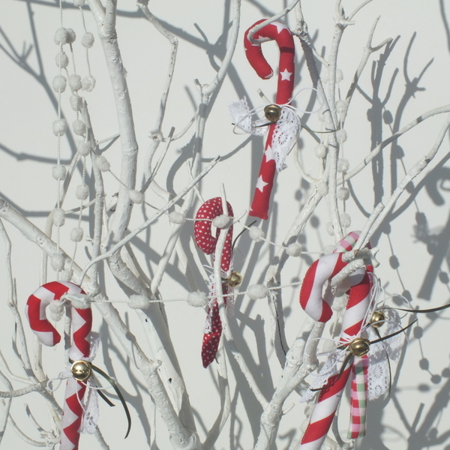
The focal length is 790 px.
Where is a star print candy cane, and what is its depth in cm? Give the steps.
Pixel: (281, 100)
Opposite edges: (263, 218), (275, 22)
Apparent size = √((275 - 263)² + (218 - 22)²) = 196 px
Real size ≈ 16.9 cm
Depth = focal length × real size / apparent size = 790 × 16.9 / 196 = 68.1 cm
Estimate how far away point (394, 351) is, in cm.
68.6
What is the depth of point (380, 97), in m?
0.867
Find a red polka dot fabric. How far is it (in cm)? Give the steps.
Pixel: (225, 266)
Opposite edges: (211, 361), (213, 199)
Apparent size = √((213 - 211)² + (361 - 199)²) = 162 px
Real size ≈ 14.7 cm
Depth = focal length × real size / apparent size = 790 × 14.7 / 162 = 71.7 cm
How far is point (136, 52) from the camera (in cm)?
90.5
